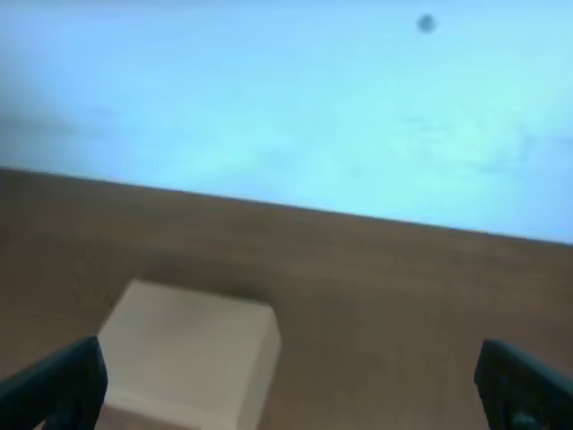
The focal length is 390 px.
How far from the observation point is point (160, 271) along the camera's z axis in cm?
65.7

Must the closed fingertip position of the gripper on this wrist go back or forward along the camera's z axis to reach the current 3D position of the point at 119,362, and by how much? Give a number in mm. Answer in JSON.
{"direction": "forward", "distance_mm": 344}

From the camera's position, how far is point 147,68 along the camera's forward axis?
60.5 cm

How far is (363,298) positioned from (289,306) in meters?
0.112

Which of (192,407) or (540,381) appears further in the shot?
(192,407)

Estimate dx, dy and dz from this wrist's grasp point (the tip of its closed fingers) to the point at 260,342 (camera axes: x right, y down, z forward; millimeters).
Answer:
(-31, 110, 346)

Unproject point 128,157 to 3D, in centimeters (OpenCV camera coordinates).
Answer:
(-31.1, -11.4, 76.6)

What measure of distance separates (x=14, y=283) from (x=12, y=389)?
74.3 centimetres

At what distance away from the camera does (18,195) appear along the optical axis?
84.3 centimetres

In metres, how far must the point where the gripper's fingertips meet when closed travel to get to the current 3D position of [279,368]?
0.459

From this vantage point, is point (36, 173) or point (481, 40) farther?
point (36, 173)

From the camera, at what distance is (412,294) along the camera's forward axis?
577 mm

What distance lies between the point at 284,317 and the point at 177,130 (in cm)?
37.0

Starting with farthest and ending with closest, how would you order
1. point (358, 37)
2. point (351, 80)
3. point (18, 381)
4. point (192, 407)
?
1. point (351, 80)
2. point (358, 37)
3. point (192, 407)
4. point (18, 381)

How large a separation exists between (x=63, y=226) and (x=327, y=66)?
0.588 metres

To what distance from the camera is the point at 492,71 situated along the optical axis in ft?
1.519

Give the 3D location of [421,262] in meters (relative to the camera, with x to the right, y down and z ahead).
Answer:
(0.218, 0.076, 0.617)

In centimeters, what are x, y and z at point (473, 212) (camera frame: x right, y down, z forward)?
(30.4, -0.5, 62.3)

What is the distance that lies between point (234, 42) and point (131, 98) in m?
0.232

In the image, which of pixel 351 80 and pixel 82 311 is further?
pixel 82 311

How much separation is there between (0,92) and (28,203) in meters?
0.224

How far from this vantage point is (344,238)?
0.667m

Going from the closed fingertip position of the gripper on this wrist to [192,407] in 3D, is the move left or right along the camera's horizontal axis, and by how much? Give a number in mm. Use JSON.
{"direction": "left", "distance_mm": 97}

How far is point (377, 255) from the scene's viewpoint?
2.084 ft

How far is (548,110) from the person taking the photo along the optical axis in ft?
1.561

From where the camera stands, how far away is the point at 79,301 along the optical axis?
0.631 metres

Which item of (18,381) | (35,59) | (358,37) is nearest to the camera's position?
(18,381)
